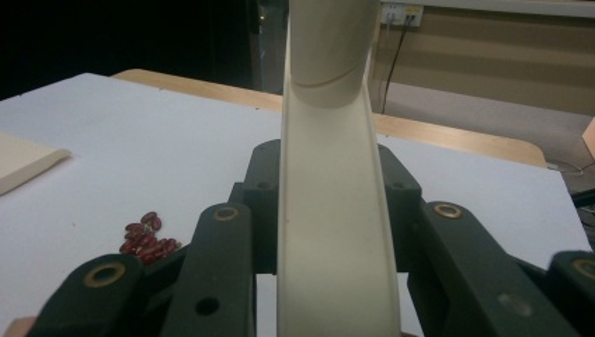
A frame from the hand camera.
est. distance the surface at column 295, row 61 to the surface at column 62, row 186 (cm)	35.3
depth reading for the surface at column 562, row 261 (cm)	6.0
camera depth of the surface at column 420, row 164 (cm)	36.2
camera depth of the surface at column 62, row 186 (cm)	32.9
